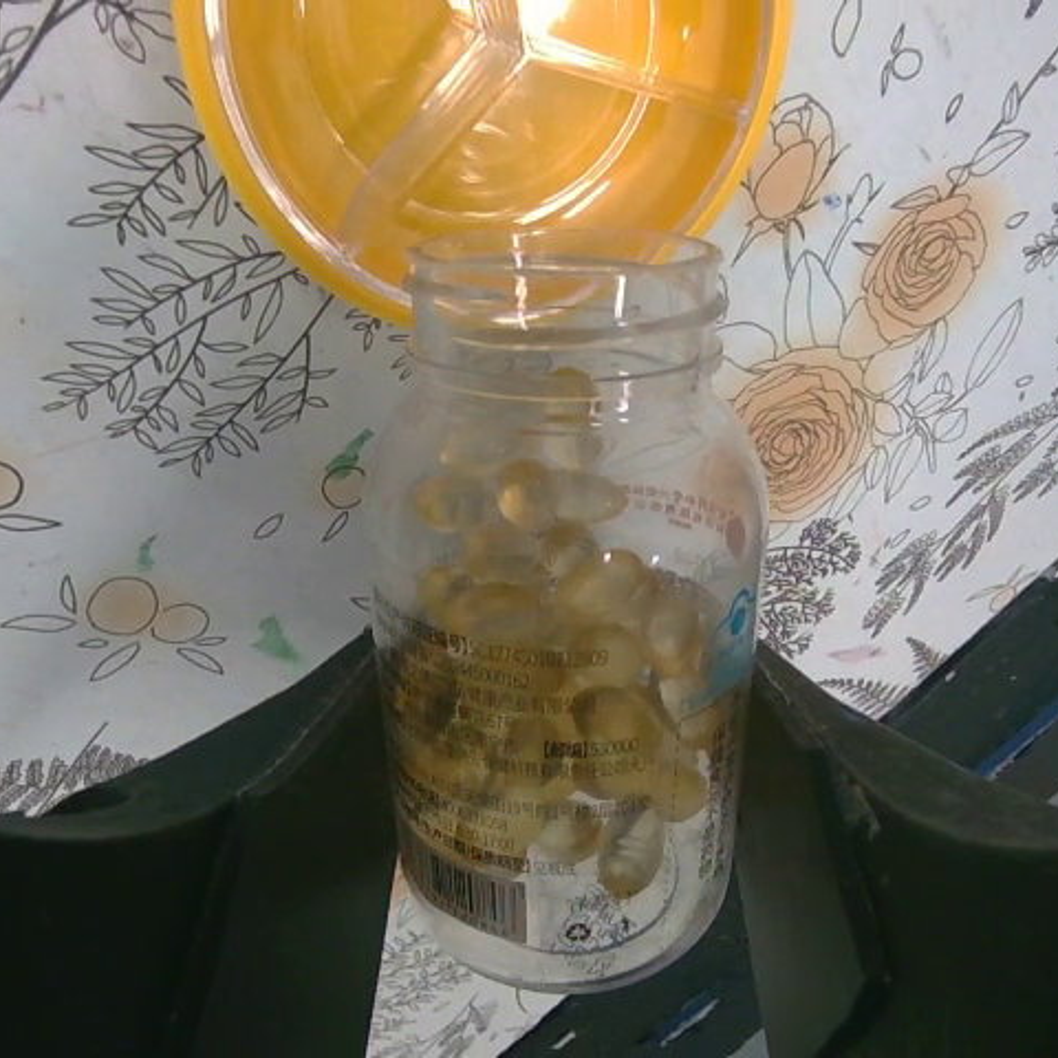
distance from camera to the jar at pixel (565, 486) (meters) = 0.094
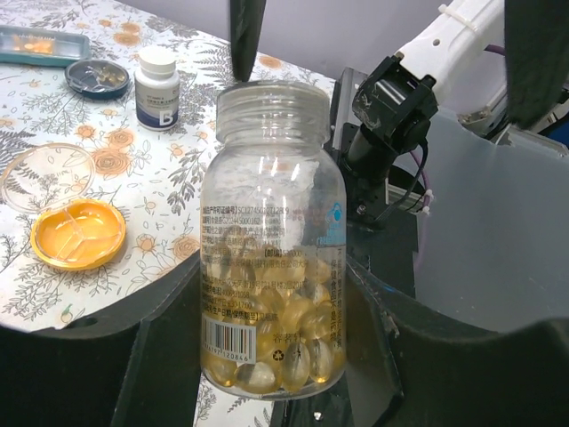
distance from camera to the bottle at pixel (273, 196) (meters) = 0.103
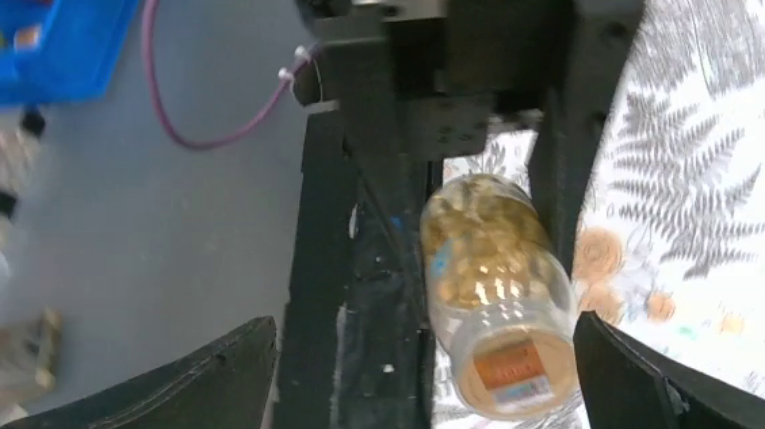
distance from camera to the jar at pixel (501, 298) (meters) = 0.166
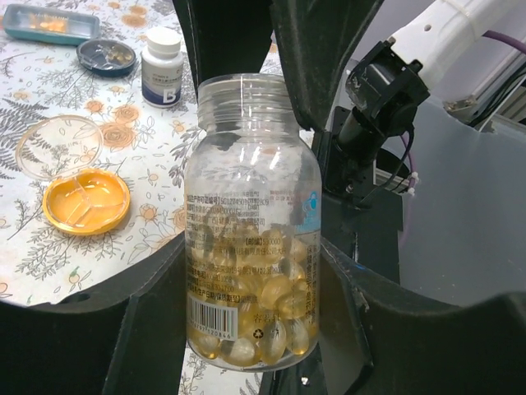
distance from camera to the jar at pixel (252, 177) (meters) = 0.103
